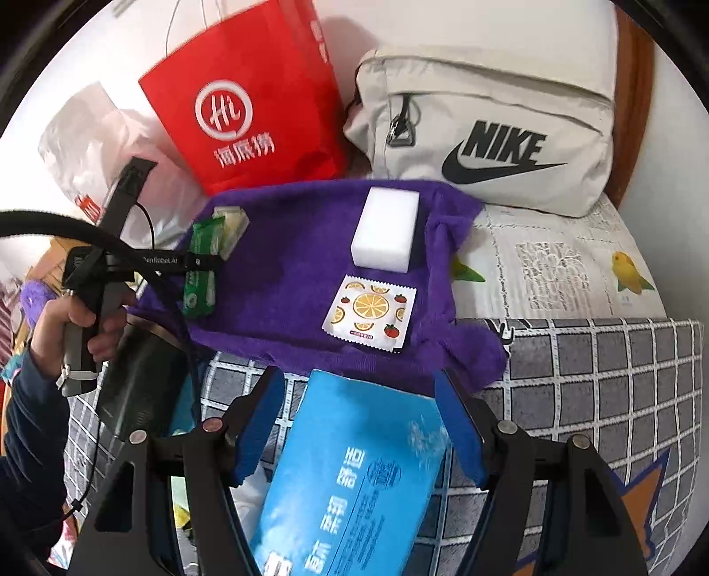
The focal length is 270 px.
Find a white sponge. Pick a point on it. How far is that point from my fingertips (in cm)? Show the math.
Where the fingertips would meet: at (362, 376), depth ≈ 12.9 cm
White sponge: at (382, 239), depth ≈ 22.8 cm
Ahead = object depth − fingertip depth = 22.8 − 12.9 = 9.9 cm
Right of the fingertips ≈ 1.8 cm
Down from the fingertips ≈ -9.0 cm
Straight-line distance = √(ahead² + right² + down²) = √(9.9² + 1.8² + (-9.0)²) = 13.5 cm
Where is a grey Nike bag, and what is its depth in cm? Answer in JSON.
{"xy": [515, 130], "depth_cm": 20.2}
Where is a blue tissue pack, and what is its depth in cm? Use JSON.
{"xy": [355, 475], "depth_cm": 11.6}
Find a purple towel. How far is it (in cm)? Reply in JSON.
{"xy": [279, 282], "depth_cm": 26.6}
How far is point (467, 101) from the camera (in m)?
0.202
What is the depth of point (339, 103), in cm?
30.4
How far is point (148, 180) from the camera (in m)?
0.290
